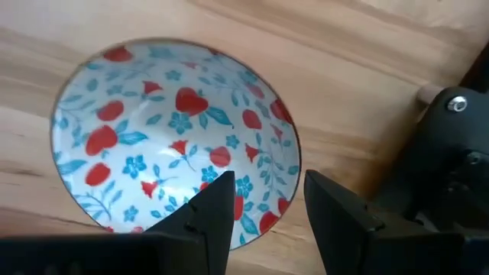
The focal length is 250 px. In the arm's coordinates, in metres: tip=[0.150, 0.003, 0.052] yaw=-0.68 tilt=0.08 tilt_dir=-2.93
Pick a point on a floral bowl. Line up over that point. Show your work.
Floral bowl: at (169, 137)
Spot straight below the gripper: (269, 123)
Error right in the image ≈ -0.068 m
Error up in the image ≈ -0.008 m
Image right, in the arm's axes = (cos(yaw), sin(yaw)) = (cos(-0.68), sin(-0.68)) = (0.778, -0.629)
Image up, in the arm's axes = (-sin(yaw), cos(yaw)) = (0.629, 0.778)
Move = error right × image right + error up × image up = -0.068 × (0.778, -0.629) + (-0.008) × (0.629, 0.778) = (-0.058, 0.037) m
Goal = tip + move = (0.150, 0.003) + (-0.058, 0.037) = (0.092, 0.040) m
Distance to move = √((-0.058)² + 0.037²) = 0.069 m
Lined up before the move (within 0.02 m)? 0.069 ≥ 0.02, so no
